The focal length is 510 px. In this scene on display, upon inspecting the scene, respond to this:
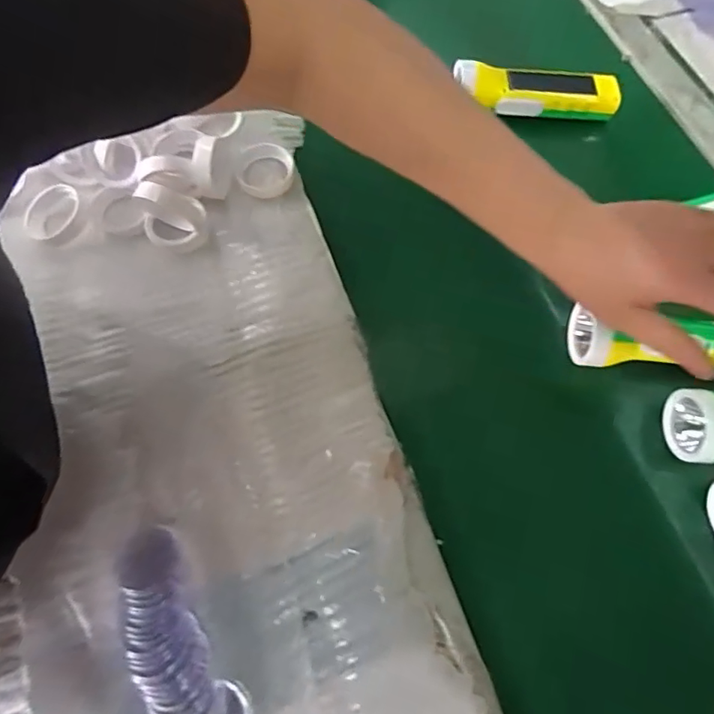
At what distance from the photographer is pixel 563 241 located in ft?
0.997

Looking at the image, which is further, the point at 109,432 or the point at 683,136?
the point at 683,136

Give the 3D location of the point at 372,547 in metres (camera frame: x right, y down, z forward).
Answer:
(0.012, 0.133, 0.370)

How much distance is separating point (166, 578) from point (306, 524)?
97mm

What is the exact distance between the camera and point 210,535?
37.6 cm

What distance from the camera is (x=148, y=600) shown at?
355mm

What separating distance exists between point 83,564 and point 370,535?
19.7cm

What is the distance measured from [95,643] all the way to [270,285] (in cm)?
27.5

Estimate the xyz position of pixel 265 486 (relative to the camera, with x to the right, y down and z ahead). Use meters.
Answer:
(-0.066, 0.093, 0.383)

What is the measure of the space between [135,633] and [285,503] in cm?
11.6

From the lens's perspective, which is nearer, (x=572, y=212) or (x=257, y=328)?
(x=572, y=212)

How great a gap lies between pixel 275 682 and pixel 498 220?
0.328m

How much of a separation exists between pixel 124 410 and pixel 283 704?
0.760 feet

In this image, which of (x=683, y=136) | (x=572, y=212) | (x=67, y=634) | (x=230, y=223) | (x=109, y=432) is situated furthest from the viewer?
(x=683, y=136)

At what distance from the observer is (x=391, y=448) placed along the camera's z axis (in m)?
0.389

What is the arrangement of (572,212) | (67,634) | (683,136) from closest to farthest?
(572,212)
(67,634)
(683,136)

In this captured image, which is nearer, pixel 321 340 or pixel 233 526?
pixel 233 526

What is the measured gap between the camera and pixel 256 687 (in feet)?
1.134

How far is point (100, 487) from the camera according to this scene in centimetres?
39.1

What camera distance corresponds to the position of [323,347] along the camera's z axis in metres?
0.418

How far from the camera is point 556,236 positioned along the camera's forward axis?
0.997 feet

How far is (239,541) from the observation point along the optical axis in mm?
374

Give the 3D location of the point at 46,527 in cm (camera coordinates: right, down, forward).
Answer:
(-21.5, 11.7, 38.2)
